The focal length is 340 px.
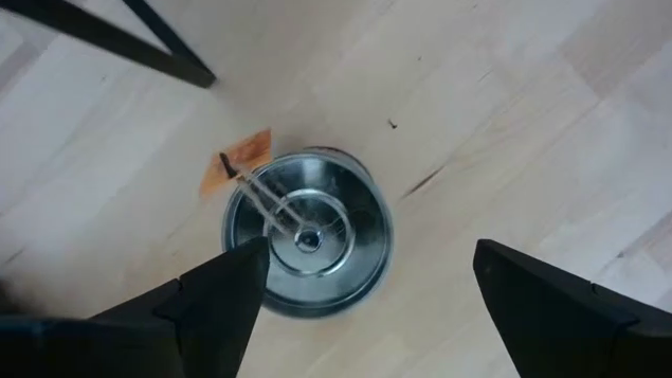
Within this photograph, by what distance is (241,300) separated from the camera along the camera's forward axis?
0.086 meters

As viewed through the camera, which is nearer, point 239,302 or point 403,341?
point 239,302

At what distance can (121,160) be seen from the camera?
24.2 centimetres

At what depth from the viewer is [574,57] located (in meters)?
0.226

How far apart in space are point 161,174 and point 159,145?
2.0cm

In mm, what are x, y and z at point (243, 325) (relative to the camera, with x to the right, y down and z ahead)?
(-24, 35, 87)

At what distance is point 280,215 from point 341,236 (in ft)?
0.097

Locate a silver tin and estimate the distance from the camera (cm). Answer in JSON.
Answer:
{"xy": [305, 246], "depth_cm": 15.9}

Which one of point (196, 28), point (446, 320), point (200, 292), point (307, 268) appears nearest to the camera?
point (200, 292)

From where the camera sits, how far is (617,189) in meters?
0.240

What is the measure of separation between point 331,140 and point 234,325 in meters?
0.171

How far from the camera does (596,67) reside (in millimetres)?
227

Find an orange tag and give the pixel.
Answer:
(251,153)

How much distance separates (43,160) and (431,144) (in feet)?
0.897

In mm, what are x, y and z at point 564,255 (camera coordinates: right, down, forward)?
(168, 49, 248)

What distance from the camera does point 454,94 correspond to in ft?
0.760

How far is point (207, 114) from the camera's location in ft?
0.776

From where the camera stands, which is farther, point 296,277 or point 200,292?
point 296,277

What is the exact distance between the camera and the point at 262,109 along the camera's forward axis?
0.236 meters
